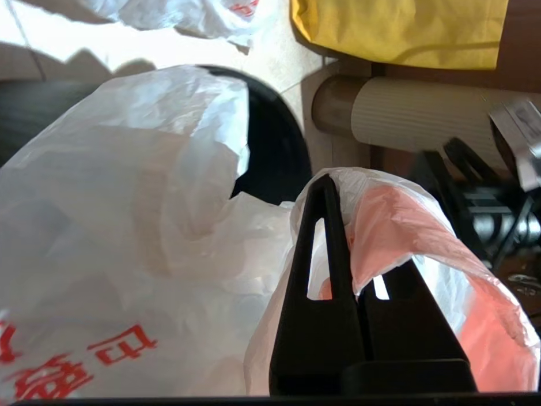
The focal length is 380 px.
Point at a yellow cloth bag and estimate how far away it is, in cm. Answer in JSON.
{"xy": [424, 29], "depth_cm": 58.9}
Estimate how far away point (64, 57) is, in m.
0.39
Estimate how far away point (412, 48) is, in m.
0.62
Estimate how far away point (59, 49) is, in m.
0.38
